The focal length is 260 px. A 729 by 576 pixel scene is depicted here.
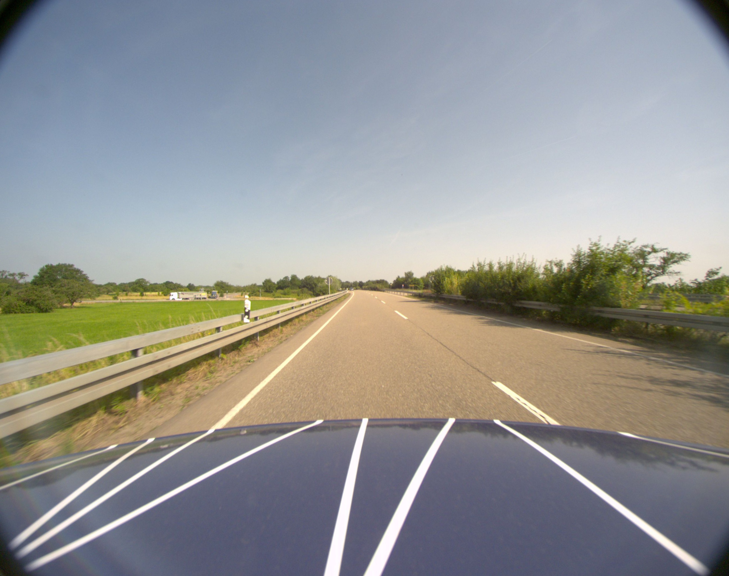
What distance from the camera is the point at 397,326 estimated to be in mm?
10367

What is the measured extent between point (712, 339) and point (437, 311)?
33.8 ft

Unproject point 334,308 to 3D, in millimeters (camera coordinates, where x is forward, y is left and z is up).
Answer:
(19923, 2461, -1389)

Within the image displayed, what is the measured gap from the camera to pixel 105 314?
57636 mm

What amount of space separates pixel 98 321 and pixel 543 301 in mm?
67621

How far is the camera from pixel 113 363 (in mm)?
3171

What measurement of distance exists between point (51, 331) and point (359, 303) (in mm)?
43349

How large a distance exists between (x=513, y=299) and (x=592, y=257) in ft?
12.9

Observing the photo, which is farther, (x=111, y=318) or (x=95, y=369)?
(x=111, y=318)

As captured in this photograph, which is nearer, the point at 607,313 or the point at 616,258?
the point at 607,313

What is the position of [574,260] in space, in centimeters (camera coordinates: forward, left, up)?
(945, -769, 110)

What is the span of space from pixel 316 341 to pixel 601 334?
29.4 feet

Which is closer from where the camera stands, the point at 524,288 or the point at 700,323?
the point at 700,323

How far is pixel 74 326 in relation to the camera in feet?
131

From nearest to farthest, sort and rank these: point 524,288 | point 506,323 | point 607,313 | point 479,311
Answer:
point 607,313 < point 506,323 < point 524,288 < point 479,311

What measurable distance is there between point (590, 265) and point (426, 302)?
1567cm

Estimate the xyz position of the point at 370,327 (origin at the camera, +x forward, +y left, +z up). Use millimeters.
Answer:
(10346, -175, -1475)

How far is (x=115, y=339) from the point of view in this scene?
29702 millimetres

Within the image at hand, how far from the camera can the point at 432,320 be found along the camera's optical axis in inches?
461

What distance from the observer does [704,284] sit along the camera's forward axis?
19830 mm

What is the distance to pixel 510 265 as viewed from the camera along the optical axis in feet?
46.9

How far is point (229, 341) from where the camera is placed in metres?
5.37

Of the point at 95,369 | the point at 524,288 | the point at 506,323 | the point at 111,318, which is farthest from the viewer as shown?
the point at 111,318
